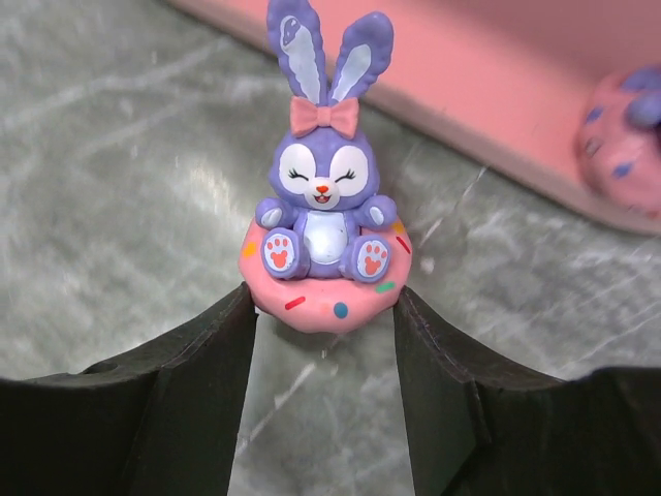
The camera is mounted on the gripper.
Prompt: Depth to the surface at (289, 224), please.
Response: About 13.1 centimetres.

Prompt: Depth to the surface at (244, 34), please.
Response: About 18.7 centimetres.

Prompt: Depth to the surface at (403, 422), please.
Response: About 16.5 centimetres.

Prompt: Depth to the surface at (623, 223), please.
Response: About 17.4 centimetres.

